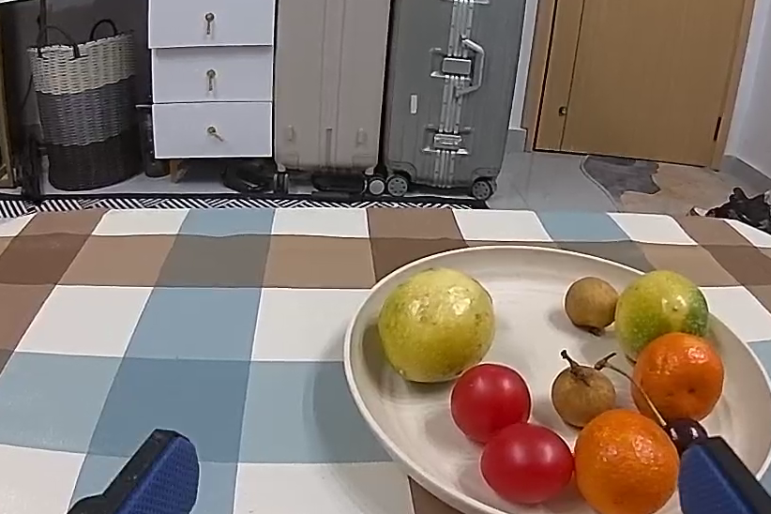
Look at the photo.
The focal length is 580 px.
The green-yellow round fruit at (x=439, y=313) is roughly 5 cm across.
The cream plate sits 32 cm from the camera.
